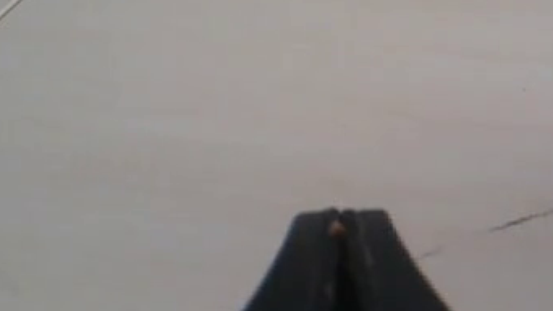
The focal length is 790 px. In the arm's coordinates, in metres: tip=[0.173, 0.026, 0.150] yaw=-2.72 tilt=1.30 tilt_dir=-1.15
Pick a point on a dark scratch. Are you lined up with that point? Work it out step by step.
Dark scratch: pixel (550, 213)
Where the gripper would land if it went straight down: below the picture
Gap right in the picture ≈ 0.110 m
Gap up in the picture ≈ 0.194 m
Picture right, in the arm's axes = (cos(yaw), sin(yaw)) = (cos(-2.72), sin(-2.72)) = (-0.912, -0.409)
Picture up, in the arm's axes = (-sin(yaw), cos(yaw)) = (0.409, -0.912)
Move = gap right · picture right + gap up · picture up = 0.110 · (-0.912, -0.409) + 0.194 · (0.409, -0.912) = (-0.021, -0.222) m
Target = tip + move = (0.173, 0.026) + (-0.021, -0.222) = (0.152, -0.196) m
Length of the move = √((-0.021)² + (-0.222)²) = 0.223 m
Lined up (within 0.02 m)? 0.223 ≥ 0.02, so no
